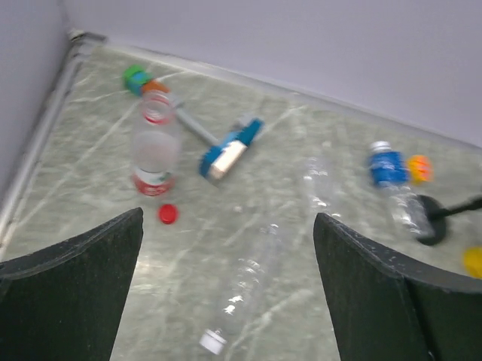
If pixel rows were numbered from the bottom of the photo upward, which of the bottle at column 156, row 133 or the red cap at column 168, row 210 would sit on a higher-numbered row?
the bottle

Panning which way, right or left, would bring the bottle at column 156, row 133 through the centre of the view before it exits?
left

